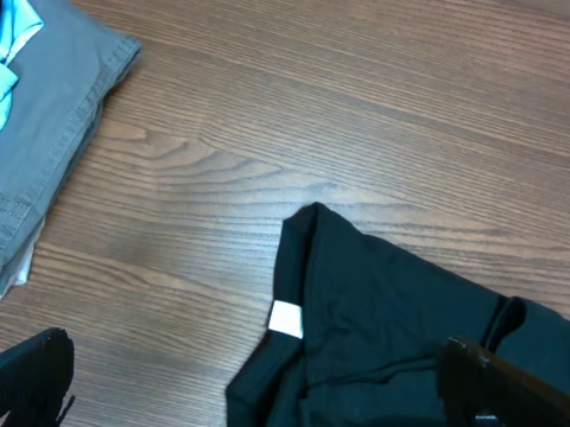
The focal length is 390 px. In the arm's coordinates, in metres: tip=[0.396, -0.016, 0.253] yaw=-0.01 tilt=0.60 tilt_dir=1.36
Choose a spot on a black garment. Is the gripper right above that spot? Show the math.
Black garment: at (347, 377)
Spot straight below the gripper: (216, 287)
Error right in the image ≈ 0.117 m
Error up in the image ≈ -0.077 m
Image right, in the arm's axes = (cos(yaw), sin(yaw)) = (cos(-0.01), sin(-0.01)) = (1.000, -0.010)
Image up, in the arm's axes = (-sin(yaw), cos(yaw)) = (0.010, 1.000)
Move = error right * image right + error up * image up = 0.117 * (1.000, -0.010) + (-0.077) * (0.010, 1.000) = (0.116, -0.078) m
New position = tip + move = (0.396, -0.016) + (0.116, -0.078) = (0.512, -0.094) m
Length of the move = sqrt(0.116^2 + (-0.078)^2) = 0.140 m
Lined up (within 0.02 m)? 0.140 >= 0.02, so no
